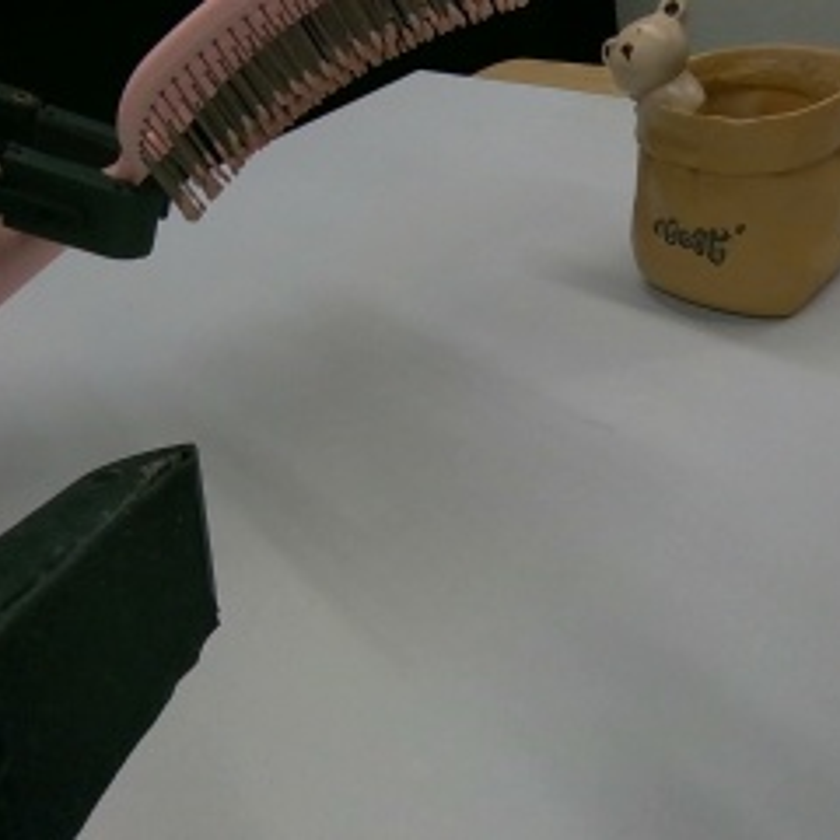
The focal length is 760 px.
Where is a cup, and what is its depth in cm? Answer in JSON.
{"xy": [747, 187], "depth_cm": 25.1}
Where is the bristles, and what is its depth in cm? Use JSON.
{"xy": [278, 61], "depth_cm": 20.7}
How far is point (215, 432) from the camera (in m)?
0.303
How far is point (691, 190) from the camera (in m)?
0.264
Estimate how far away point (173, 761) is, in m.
0.195
